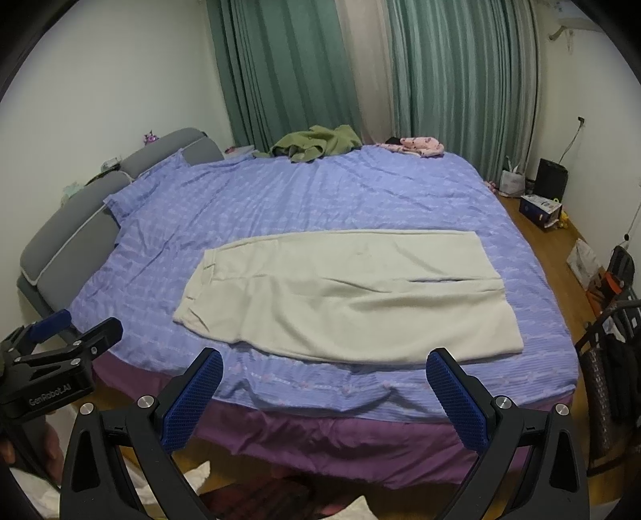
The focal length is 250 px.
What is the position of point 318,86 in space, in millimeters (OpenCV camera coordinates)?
(-62, -1808, 1861)

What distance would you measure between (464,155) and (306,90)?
169.0 centimetres

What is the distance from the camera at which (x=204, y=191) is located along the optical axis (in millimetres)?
1168

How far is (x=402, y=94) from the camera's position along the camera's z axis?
1.741 m

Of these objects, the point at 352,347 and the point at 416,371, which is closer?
the point at 416,371

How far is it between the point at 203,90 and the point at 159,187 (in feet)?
5.113

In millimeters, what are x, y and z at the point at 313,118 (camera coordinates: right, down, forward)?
(-117, -1577, 2127)

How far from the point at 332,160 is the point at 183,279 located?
1.029 metres

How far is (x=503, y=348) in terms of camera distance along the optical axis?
420 millimetres

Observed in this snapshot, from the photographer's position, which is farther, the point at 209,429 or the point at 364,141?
the point at 364,141

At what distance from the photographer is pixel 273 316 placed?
0.581m

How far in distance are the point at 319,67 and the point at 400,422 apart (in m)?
2.608

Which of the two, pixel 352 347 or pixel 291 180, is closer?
pixel 352 347

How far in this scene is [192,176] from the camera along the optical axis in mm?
1211

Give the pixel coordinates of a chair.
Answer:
[596, 407]

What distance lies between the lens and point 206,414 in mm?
495

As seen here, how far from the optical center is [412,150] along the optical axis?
1374 mm

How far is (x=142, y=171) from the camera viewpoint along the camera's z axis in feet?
3.831
